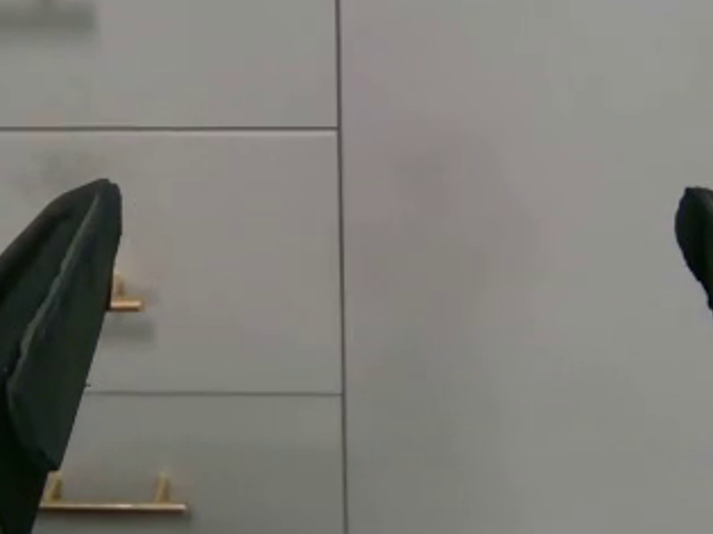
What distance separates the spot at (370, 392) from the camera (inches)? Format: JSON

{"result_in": 23}

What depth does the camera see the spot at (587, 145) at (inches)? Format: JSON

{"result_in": 18}

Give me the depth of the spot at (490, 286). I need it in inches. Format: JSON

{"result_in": 21}

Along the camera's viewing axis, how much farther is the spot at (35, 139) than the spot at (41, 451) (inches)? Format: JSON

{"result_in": 14}

